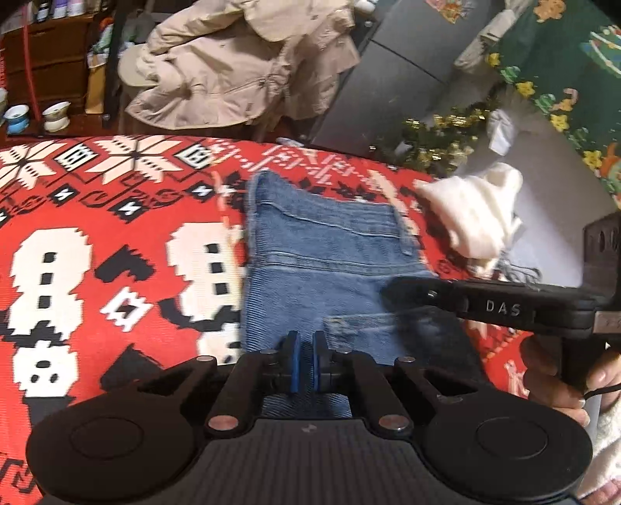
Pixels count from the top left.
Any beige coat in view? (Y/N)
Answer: Y
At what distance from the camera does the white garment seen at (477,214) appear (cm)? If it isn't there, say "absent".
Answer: 32.3 cm
